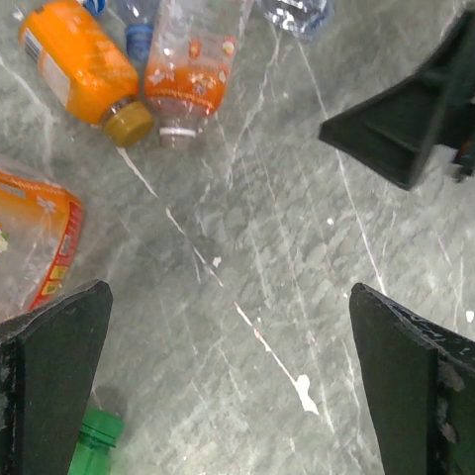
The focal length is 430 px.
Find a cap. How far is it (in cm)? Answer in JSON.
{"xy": [126, 128], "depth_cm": 34.0}
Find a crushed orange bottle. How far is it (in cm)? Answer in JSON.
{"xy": [88, 73], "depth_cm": 32.6}
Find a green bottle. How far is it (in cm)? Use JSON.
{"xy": [100, 432], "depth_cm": 29.3}
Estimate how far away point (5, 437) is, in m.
0.086
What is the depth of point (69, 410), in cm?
11.6
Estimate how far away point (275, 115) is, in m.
0.408
